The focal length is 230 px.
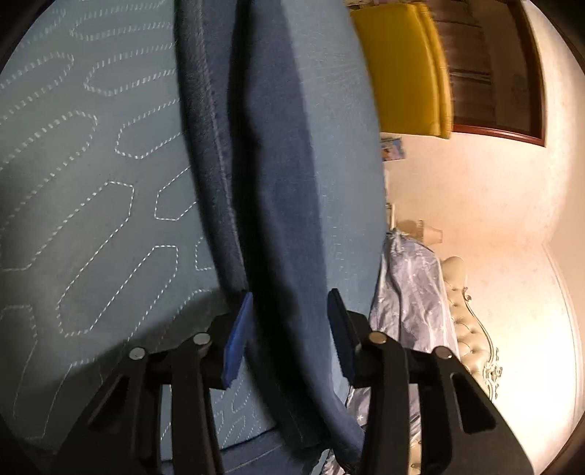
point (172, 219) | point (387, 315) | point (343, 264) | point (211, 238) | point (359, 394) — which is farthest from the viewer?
point (387, 315)

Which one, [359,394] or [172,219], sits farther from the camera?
[359,394]

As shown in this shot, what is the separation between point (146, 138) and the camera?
0.079 m

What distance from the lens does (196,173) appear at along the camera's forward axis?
10.6 cm

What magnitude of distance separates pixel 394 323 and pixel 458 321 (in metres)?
0.900

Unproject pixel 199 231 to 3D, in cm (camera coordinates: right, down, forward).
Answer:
(-4.9, -0.5, 11.2)

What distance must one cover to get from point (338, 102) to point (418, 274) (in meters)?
1.110

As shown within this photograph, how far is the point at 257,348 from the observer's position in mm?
145

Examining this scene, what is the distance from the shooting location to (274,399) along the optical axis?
0.539 ft

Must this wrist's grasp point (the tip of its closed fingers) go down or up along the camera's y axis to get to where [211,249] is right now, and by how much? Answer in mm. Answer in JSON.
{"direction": "up", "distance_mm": 30}

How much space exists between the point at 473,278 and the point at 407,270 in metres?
1.314

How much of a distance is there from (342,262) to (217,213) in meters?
0.304

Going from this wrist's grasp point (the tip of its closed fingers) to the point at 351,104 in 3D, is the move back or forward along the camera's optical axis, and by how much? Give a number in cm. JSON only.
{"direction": "forward", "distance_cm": 32.1}

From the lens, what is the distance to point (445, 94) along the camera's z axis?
807 mm

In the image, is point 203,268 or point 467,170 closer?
point 203,268

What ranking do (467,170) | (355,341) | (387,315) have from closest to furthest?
(355,341) < (387,315) < (467,170)

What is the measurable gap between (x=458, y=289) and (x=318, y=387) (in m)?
1.923

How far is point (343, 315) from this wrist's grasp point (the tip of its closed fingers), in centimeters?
4.8

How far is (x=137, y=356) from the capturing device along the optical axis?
5.7 cm

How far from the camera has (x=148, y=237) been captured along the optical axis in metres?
0.086

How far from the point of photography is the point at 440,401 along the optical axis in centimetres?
4.2

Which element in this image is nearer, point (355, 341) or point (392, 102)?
point (355, 341)

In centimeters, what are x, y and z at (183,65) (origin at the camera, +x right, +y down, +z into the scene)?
(-5.7, -9.2, 8.2)

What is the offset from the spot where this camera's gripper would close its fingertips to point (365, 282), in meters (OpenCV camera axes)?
(0.224, 0.093, 0.535)

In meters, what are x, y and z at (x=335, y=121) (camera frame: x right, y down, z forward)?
(0.072, -0.198, 0.337)

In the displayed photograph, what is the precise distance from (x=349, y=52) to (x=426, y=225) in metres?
1.947

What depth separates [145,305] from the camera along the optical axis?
8.3cm
